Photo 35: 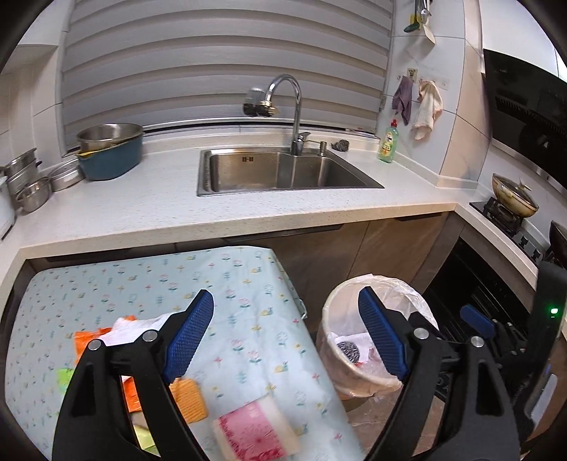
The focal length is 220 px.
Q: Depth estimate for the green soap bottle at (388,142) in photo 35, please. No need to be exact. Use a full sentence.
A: The image puts the green soap bottle at (388,142) in photo 35 at a depth of 914 millimeters.
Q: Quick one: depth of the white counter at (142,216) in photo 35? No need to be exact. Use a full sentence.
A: The range from the camera to the white counter at (142,216) in photo 35 is 406 millimeters.
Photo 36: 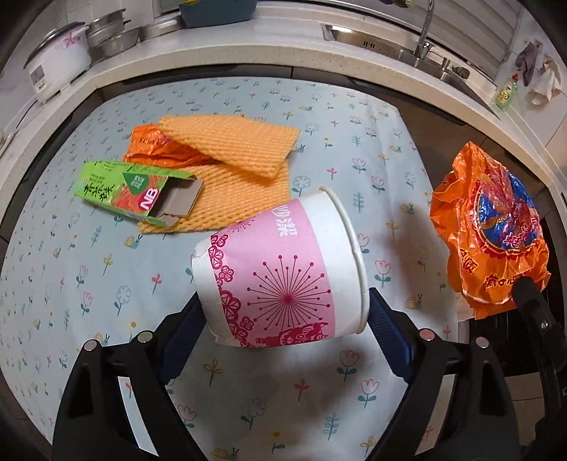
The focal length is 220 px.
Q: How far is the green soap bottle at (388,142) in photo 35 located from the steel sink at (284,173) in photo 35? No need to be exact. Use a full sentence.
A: In the real scene, the green soap bottle at (388,142) in photo 35 and the steel sink at (284,173) in photo 35 are separated by 540 millimeters, point to point.
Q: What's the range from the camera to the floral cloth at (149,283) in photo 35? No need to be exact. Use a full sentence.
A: Measured from the camera, the floral cloth at (149,283) in photo 35 is 349 millimeters away.
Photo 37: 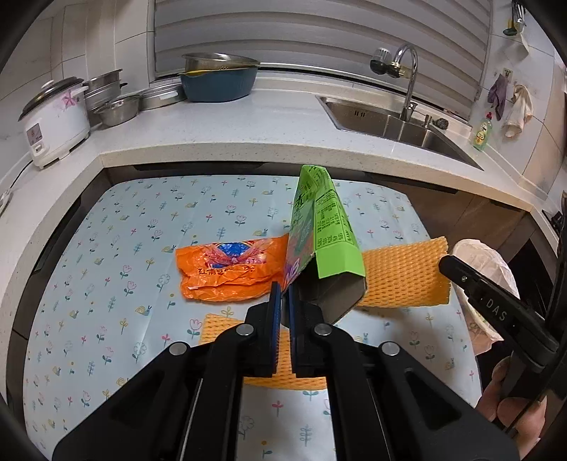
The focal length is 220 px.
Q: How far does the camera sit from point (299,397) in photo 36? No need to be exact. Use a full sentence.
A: The range from the camera to point (299,397) in photo 36 is 120 millimeters.
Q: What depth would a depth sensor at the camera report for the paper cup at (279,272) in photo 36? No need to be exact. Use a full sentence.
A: The depth of the paper cup at (279,272) in photo 36 is 97 millimeters.
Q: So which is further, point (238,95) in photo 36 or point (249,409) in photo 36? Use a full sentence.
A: Comparing point (238,95) in photo 36 with point (249,409) in photo 36, the object at greater depth is point (238,95) in photo 36.
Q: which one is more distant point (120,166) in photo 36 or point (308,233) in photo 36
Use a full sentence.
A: Of point (120,166) in photo 36 and point (308,233) in photo 36, the one with the larger depth is point (120,166) in photo 36.
